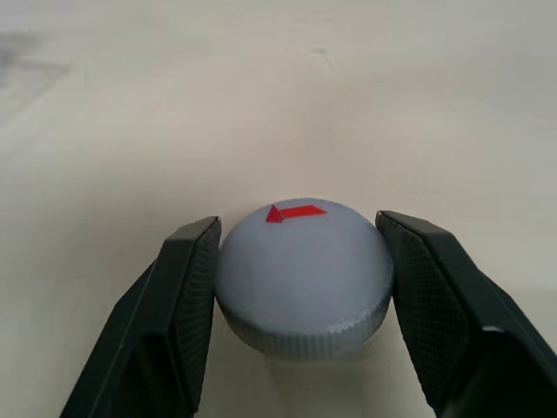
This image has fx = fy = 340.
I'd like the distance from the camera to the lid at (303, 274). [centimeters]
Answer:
7.7
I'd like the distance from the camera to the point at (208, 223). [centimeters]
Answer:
8.7
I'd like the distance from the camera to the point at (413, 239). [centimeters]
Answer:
7.5
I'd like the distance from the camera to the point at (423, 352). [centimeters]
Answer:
6.9
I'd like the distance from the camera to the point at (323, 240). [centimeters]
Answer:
8.5
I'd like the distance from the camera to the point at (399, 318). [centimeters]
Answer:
8.2
